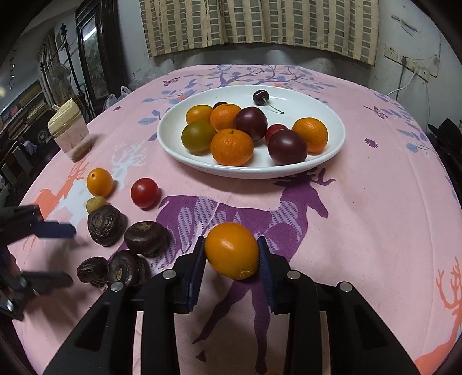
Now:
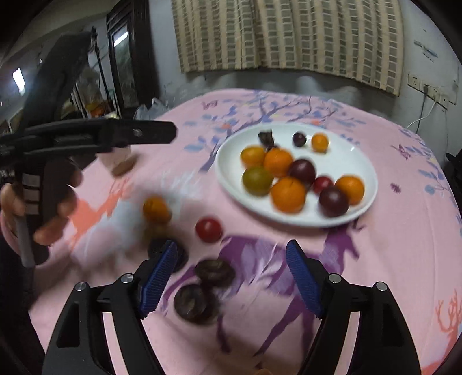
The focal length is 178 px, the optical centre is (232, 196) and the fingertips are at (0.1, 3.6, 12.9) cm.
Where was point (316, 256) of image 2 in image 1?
[270, 213]
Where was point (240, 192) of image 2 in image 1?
[182, 152]
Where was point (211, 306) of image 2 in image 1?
[138, 276]
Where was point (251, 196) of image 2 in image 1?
[194, 154]
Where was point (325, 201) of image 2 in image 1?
[277, 146]
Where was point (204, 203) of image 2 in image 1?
[147, 169]
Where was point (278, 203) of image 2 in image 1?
[218, 153]
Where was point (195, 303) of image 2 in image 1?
[122, 273]
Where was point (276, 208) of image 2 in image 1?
[217, 160]
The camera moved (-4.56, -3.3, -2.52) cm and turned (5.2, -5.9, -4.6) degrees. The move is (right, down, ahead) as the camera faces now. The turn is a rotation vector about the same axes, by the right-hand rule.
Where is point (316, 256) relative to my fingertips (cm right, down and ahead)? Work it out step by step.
Same point in image 1: (270, 213)
Lens distortion: too large to triangulate
Depth by eye ~ 17.1 cm
Right of the camera ~ 9.2 cm
Down from the camera ~ 6.6 cm
From the fingertips = (right, down, depth) - fingertips = (9.2, 6.6, 17.1) - (0.1, 3.6, 12.9) = (9.1, 3.0, 4.2) cm
If I closed now, would that point be between the fingertips? no
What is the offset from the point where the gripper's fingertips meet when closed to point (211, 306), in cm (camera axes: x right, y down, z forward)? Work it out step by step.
Same point in image 1: (138, 276)
Lens distortion: too large to triangulate
Depth by eye ~ 13.6 cm
Right of the camera ~ -1.8 cm
Down from the camera ~ 9.8 cm
From the fingertips = (right, down, depth) - fingertips = (-1.8, 9.8, 13.6) - (0.1, 3.6, 12.9) = (-1.9, 6.2, 0.7) cm
If I closed now, would that point be between the fingertips? no
